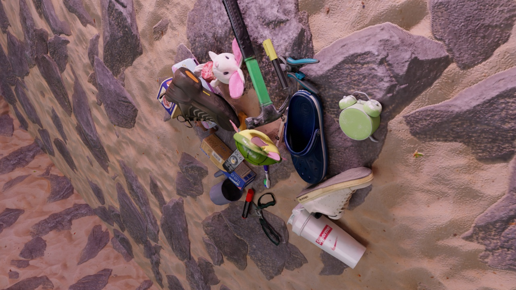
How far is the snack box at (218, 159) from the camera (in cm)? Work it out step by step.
Edge pixels: (203, 139), (245, 186)
Physical size across the view ≈ 20.9 cm
Size in pixels = √((245 - 203)² + (186 - 139)²) = 63 px
Focal length ≈ 370 px
Depth = focal length × physical size / size in pixels = 370 × 20.9 / 63 = 122.7 cm
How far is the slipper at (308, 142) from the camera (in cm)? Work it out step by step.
Edge pixels: (299, 90), (310, 184)
Physical size across the view ≈ 23.6 cm
Size in pixels = √((310 - 299)² + (184 - 90)²) = 95 px
Depth = focal length × physical size / size in pixels = 370 × 23.6 / 95 = 91.9 cm
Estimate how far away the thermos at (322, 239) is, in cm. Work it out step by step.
Edge pixels: (292, 213), (361, 256)
Physical size across the view ≈ 22.9 cm
Size in pixels = √((361 - 292)² + (256 - 213)²) = 81 px
Depth = focal length × physical size / size in pixels = 370 × 22.9 / 81 = 104.6 cm
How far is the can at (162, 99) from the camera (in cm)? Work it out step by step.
Edge pixels: (163, 80), (172, 118)
Physical size across the view ≈ 13.3 cm
Size in pixels = √((172 - 163)² + (118 - 80)²) = 39 px
Depth = focal length × physical size / size in pixels = 370 × 13.3 / 39 = 126.2 cm
